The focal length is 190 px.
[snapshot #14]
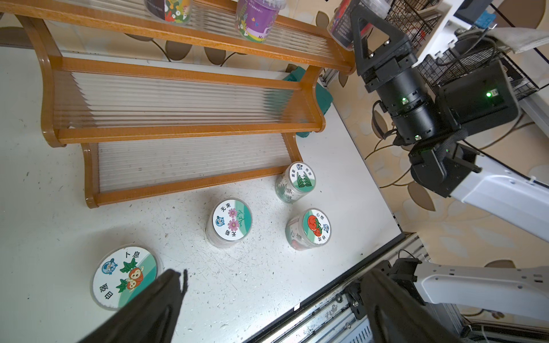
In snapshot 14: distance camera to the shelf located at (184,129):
332 millimetres
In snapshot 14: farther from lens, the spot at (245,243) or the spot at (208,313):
The spot at (245,243)
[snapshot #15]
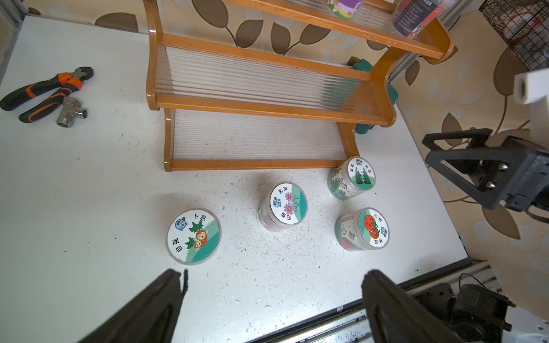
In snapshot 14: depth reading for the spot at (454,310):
621 millimetres
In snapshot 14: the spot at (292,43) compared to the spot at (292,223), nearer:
The spot at (292,43)
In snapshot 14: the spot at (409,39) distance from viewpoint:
243 millimetres
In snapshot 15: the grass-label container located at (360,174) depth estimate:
454 millimetres
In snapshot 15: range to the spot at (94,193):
355 millimetres
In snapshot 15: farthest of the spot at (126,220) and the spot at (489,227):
The spot at (489,227)
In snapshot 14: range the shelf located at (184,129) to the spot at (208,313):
329 millimetres
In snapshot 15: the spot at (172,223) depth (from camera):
301 millimetres
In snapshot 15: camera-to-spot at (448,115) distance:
685 millimetres
